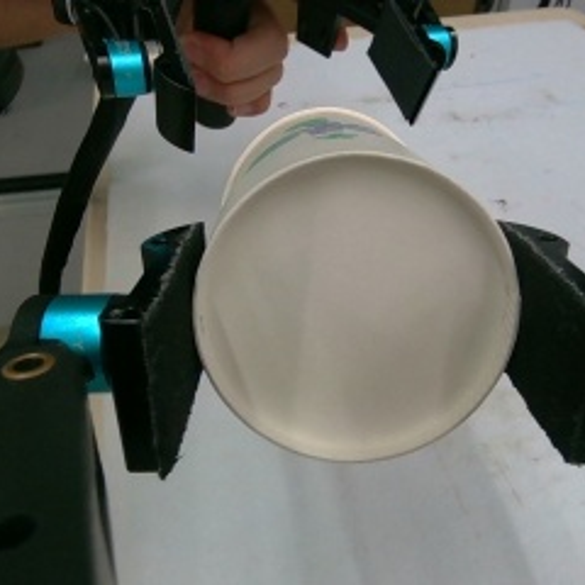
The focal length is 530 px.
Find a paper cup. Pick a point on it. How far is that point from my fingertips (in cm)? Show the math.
Where the fingertips would meet: at (348, 322), depth ≈ 11.2 cm
Paper cup: at (354, 308), depth ≈ 8.7 cm
Ahead = object depth − fingertip depth = 8.7 − 11.2 = -2.5 cm
Right of the fingertips ≈ -0.1 cm
Down from the fingertips ≈ -0.4 cm
Distance = √(ahead² + right² + down²) = √((-2.5)² + (-0.1)² + (-0.4)²) = 2.5 cm
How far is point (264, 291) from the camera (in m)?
0.09
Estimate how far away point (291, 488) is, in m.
0.22
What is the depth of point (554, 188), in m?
0.37
